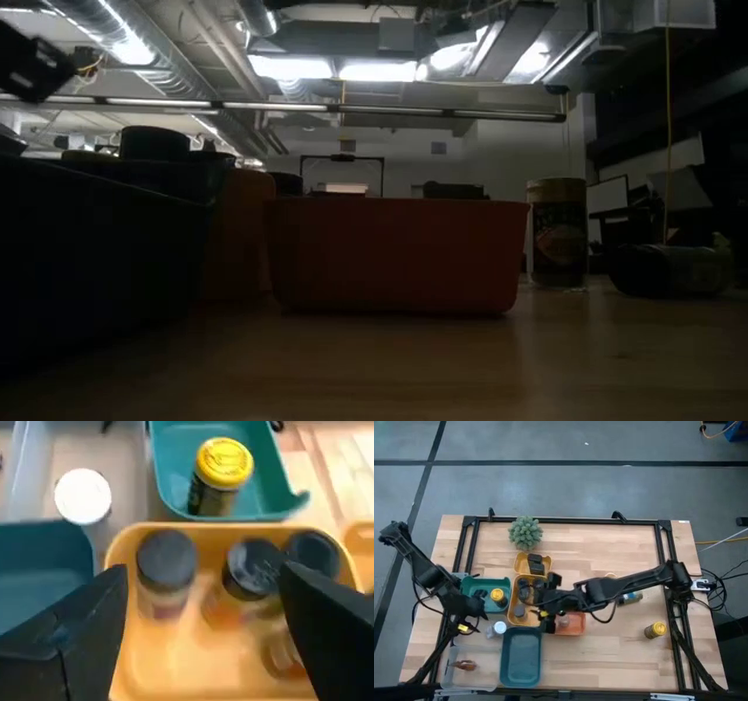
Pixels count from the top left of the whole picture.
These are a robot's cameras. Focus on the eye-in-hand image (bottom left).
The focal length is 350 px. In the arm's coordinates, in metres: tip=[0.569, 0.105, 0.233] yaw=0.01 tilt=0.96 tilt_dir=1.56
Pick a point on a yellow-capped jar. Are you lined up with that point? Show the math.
Yellow-capped jar: pixel (219, 469)
Spot straight below the gripper: (173, 691)
Offset right in the image ≈ 0.035 m
Offset up in the image ≈ 0.155 m
Image right, in the arm's axes = (cos(yaw), sin(yaw)) = (cos(0.01), sin(0.01)) = (1.000, 0.010)
Image up, in the arm's axes = (-sin(yaw), cos(yaw)) = (-0.010, 1.000)
Move = offset right * image right + offset up * image up = 0.035 * (1.000, 0.010) + 0.155 * (-0.010, 1.000) = (0.033, 0.155) m
Target = tip + move = (0.569, 0.105) + (0.033, 0.155) = (0.602, 0.260) m
Distance to move = sqrt(0.033^2 + 0.155^2) = 0.158 m
Lined up (within 0.02 m)? 0.158 >= 0.02, so no
